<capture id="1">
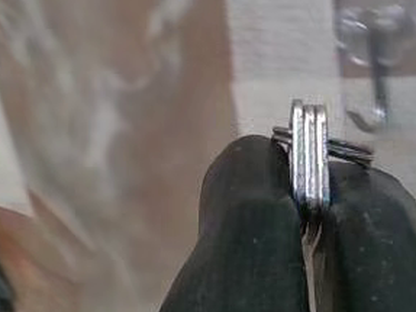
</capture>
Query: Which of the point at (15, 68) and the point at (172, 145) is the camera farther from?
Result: the point at (15, 68)
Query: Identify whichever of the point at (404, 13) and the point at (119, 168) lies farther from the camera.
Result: the point at (119, 168)
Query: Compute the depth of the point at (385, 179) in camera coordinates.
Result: 9.3 cm
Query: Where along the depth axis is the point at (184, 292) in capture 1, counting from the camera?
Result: 6.6 cm
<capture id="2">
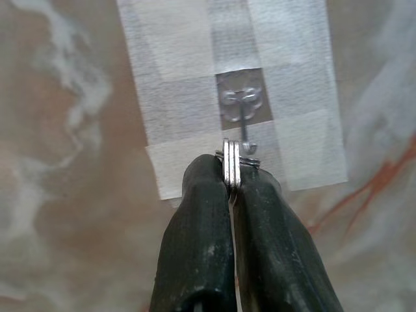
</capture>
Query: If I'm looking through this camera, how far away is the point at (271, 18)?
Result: 11.5 cm
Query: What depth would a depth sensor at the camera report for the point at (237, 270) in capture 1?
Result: 6.4 cm
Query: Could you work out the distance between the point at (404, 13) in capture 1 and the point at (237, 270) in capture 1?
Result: 9.5 cm
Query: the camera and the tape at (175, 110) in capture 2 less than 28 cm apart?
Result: yes
